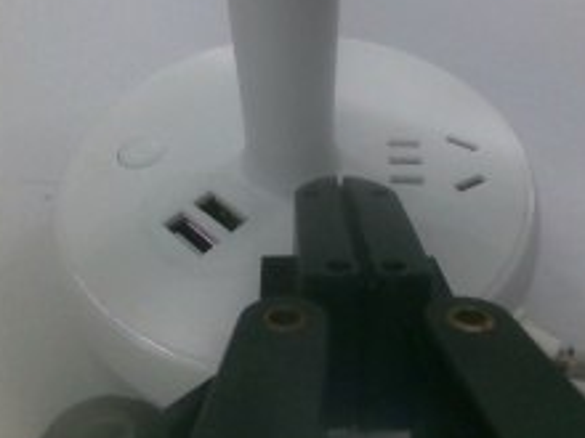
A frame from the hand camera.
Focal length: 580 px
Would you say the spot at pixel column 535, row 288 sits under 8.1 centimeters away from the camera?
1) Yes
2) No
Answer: 2)
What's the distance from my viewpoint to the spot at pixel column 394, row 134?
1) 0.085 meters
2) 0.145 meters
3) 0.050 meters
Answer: 2)
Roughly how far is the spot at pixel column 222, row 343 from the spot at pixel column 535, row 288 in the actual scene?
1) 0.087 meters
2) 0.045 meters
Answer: 1)
